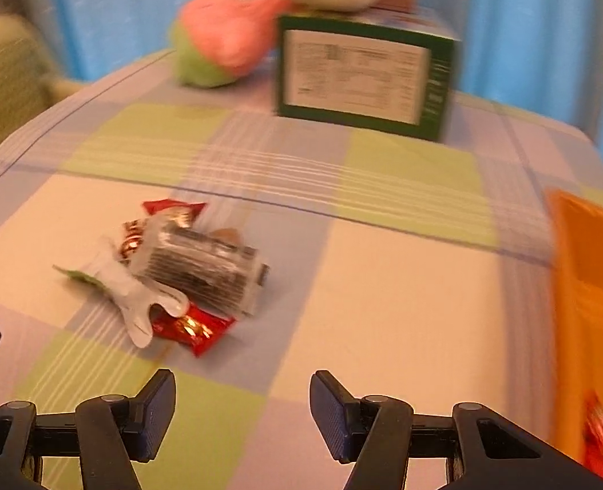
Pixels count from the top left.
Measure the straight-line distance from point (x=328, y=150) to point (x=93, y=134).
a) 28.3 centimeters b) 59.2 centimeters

a)

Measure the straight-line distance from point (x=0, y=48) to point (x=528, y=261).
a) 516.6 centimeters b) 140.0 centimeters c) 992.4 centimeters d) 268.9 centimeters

b)

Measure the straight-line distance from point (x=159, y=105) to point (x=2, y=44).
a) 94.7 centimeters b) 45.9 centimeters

a)

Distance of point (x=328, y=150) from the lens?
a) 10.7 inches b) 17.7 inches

b)

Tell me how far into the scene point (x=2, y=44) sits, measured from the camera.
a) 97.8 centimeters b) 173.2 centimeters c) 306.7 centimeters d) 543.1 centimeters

a)

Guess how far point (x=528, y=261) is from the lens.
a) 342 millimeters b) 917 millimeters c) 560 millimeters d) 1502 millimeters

a)

